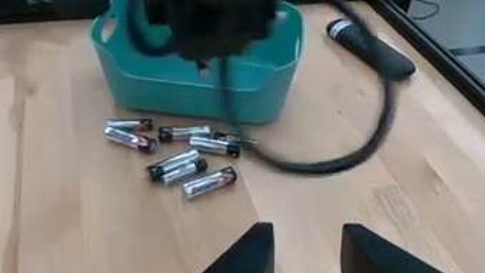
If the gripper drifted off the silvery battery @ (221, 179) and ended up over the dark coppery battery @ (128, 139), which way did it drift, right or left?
left
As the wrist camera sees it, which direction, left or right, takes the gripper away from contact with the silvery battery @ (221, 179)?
right
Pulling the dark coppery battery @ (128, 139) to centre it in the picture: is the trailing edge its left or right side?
left
